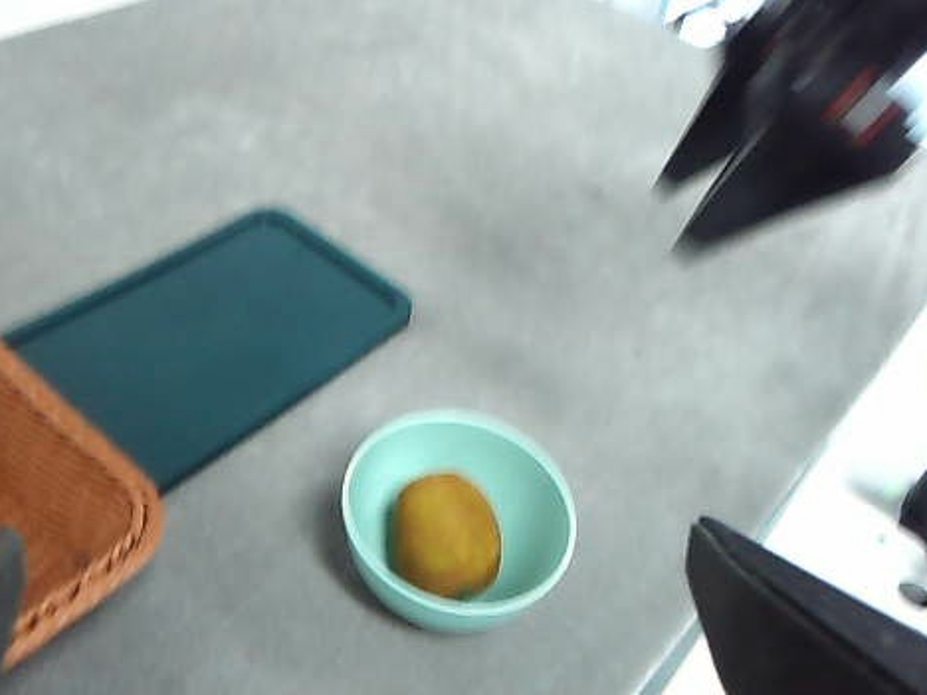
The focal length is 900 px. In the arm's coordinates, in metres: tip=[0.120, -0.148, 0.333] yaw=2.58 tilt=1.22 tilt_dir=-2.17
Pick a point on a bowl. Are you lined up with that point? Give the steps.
Bowl: pixel (535, 529)
Where the gripper would land if it went straight down: below the picture
Offset right in the picture ≈ 0.117 m
Offset up in the picture ≈ 0.225 m
Picture right, in the arm's axes = (cos(yaw), sin(yaw)) = (cos(2.58), sin(2.58)) = (-0.846, 0.533)
Picture up, in the arm's axes = (-sin(yaw), cos(yaw)) = (-0.533, -0.846)
Move = offset right × picture right + offset up × picture up = 0.117 × (-0.846, 0.533) + 0.225 × (-0.533, -0.846) = (-0.219, -0.128) m
Target = tip + move = (0.120, -0.148) + (-0.219, -0.128) = (-0.099, -0.276) m
Length of the move = √((-0.219)² + (-0.128)²) = 0.254 m
Lined up (within 0.02 m)? 0.254 ≥ 0.02, so no
